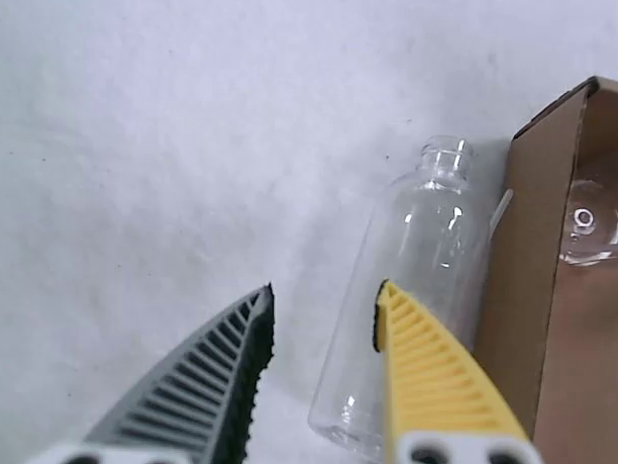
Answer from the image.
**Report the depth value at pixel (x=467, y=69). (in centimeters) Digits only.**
21.0

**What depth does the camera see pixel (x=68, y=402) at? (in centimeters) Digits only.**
16.2

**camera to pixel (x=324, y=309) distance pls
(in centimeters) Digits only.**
17.9

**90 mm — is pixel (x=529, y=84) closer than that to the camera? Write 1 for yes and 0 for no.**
0

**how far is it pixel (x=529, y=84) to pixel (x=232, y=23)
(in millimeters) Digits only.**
138

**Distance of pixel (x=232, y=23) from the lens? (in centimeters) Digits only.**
20.2

